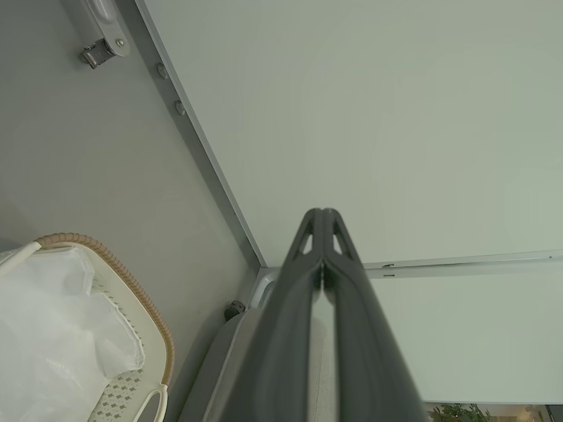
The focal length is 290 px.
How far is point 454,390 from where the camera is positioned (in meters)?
1.281

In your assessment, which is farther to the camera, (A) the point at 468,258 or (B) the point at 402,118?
(A) the point at 468,258

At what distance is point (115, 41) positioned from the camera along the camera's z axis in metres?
0.524

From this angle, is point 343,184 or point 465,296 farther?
point 465,296

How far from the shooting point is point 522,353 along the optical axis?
101.0 centimetres

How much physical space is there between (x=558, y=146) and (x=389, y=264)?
53.4 cm

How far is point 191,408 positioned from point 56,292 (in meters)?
0.396

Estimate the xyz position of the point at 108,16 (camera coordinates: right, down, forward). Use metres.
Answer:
(-0.300, -0.339, 0.504)

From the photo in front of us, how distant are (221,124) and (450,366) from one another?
1.321 meters

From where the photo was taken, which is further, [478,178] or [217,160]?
[217,160]

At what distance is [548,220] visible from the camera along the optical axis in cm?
65.6

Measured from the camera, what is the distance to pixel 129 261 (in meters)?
0.603

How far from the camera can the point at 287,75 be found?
60.0cm

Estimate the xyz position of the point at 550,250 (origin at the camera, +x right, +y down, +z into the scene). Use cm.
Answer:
(75.6, 11.4, 70.8)

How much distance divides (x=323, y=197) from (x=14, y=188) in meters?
0.604

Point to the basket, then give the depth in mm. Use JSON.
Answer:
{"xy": [131, 281], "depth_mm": 425}

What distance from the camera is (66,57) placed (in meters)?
0.513

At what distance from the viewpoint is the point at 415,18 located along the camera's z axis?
0.480 meters
